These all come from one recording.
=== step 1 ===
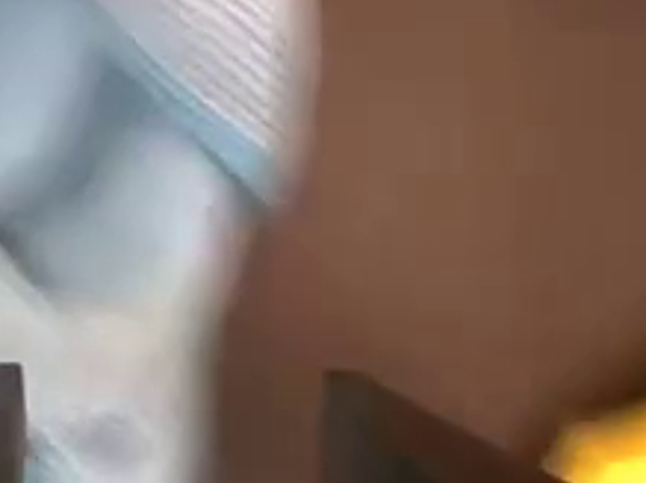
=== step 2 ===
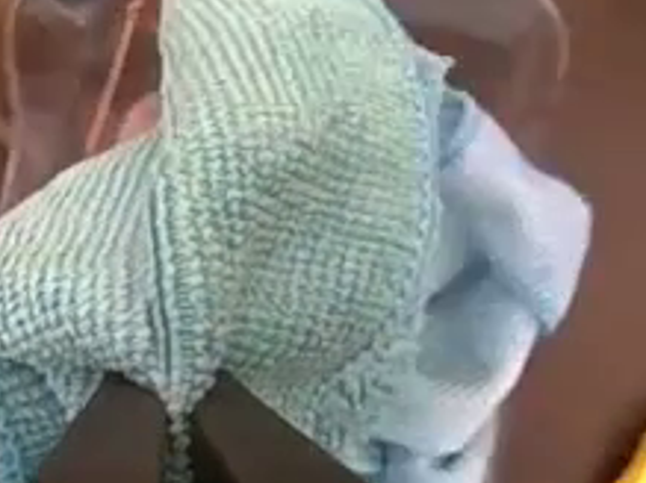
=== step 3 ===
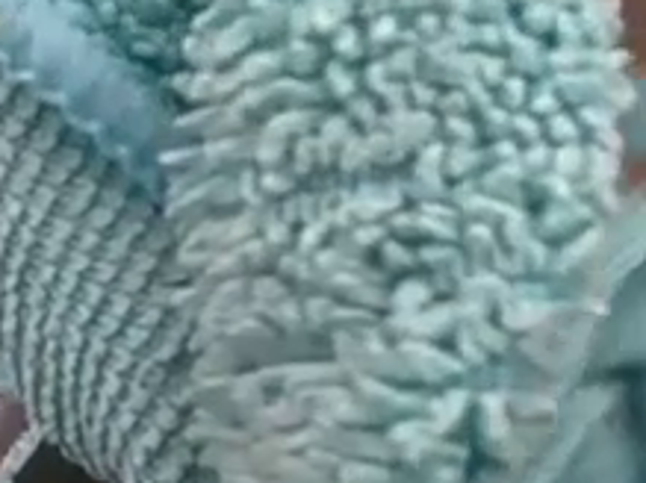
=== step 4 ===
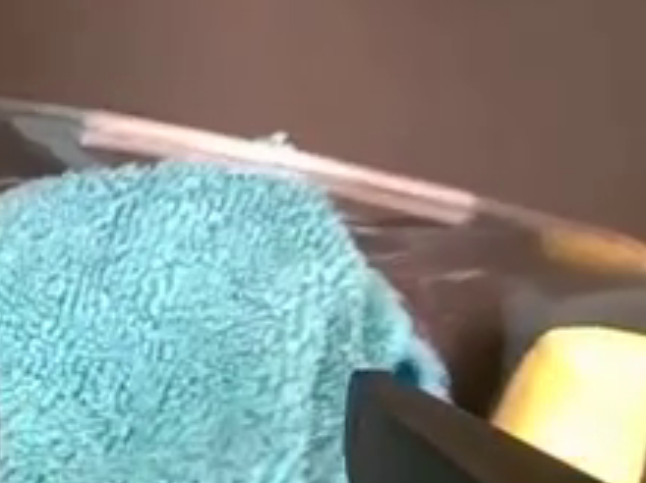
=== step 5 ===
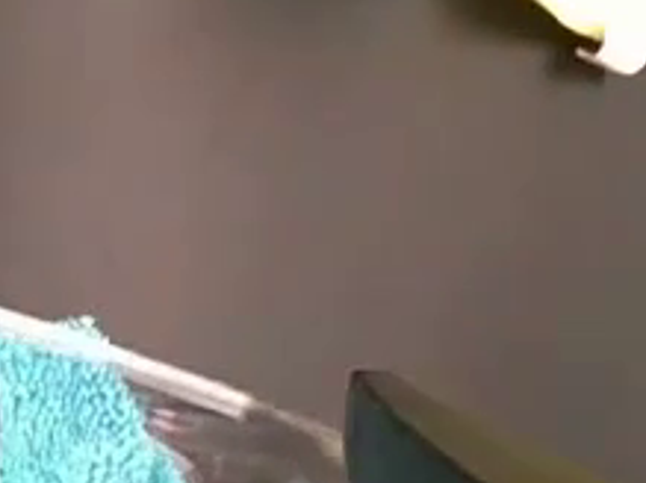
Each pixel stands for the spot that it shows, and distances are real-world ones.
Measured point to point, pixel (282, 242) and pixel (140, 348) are 6 cm apart.
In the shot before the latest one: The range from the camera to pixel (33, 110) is 26 cm.
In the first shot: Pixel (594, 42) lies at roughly 26 cm from the camera.
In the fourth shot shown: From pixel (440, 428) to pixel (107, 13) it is 20 cm.
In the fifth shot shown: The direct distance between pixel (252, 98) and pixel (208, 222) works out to 4 cm.
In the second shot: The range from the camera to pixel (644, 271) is 37 cm.
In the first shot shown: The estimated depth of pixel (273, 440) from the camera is 24 cm.
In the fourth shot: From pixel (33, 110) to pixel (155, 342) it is 13 cm.
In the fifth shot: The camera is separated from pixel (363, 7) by 33 cm.
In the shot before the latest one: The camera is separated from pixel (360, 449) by 11 cm.
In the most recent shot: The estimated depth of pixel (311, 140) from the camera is 32 cm.
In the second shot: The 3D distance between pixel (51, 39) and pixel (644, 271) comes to 25 cm.
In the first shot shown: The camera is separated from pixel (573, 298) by 25 cm.
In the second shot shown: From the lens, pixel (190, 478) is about 9 cm away.
